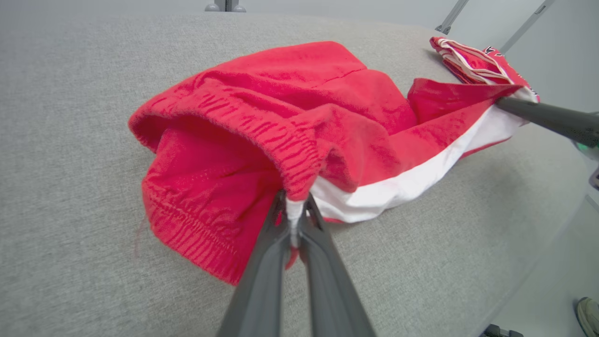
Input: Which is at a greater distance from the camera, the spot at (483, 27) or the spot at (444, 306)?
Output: It would be the spot at (483, 27).
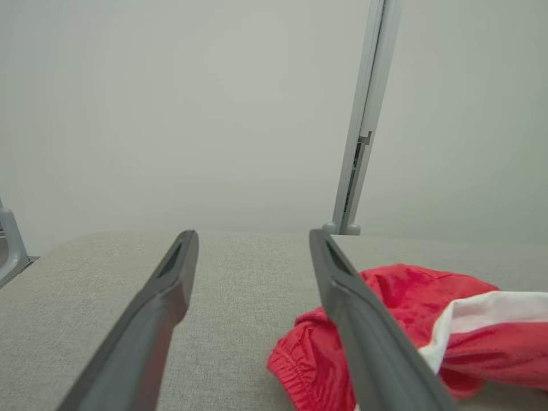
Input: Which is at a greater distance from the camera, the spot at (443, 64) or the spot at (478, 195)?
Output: It would be the spot at (478, 195).
